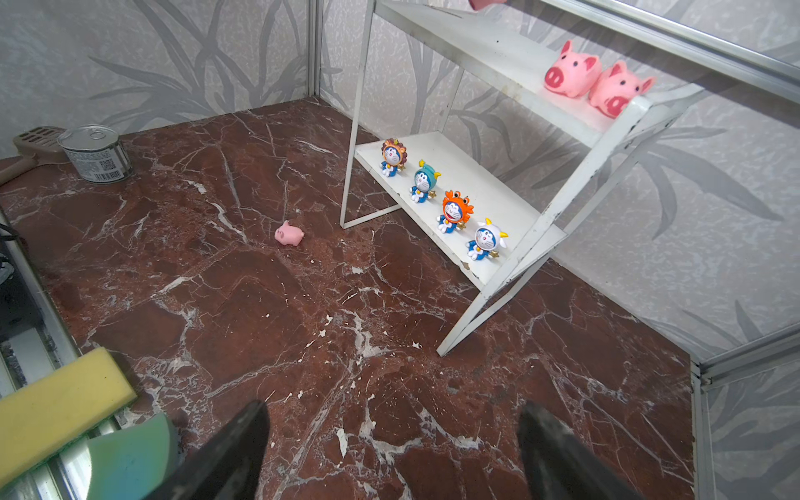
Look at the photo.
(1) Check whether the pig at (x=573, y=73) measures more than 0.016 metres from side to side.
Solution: yes
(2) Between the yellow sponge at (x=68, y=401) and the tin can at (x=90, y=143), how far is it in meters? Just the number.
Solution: 0.398
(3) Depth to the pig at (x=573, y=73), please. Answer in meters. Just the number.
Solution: 0.219
